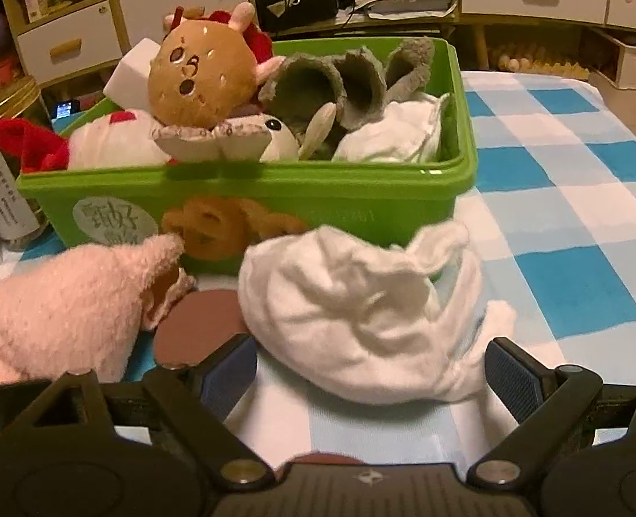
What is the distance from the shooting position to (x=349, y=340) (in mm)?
134

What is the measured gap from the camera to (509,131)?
0.30 meters

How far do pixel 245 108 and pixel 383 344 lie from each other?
141mm

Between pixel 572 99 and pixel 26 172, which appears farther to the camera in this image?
pixel 572 99

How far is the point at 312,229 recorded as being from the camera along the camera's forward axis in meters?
0.18

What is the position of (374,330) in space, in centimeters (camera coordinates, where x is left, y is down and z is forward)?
(-1.7, 2.2, 12.8)

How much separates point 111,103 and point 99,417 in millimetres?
268

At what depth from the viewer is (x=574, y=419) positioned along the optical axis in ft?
0.22

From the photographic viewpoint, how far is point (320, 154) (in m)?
0.23

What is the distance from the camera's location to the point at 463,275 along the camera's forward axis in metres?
0.14

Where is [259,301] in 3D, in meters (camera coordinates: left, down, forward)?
(0.021, 0.016, 0.157)

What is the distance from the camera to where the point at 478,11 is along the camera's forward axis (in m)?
0.95

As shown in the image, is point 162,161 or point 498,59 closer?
point 162,161

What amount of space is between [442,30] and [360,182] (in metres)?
1.08

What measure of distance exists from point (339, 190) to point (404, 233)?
0.03 meters

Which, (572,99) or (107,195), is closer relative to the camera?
(107,195)

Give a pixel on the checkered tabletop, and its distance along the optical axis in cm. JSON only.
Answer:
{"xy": [599, 246], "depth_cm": 20.1}

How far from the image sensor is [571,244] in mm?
206
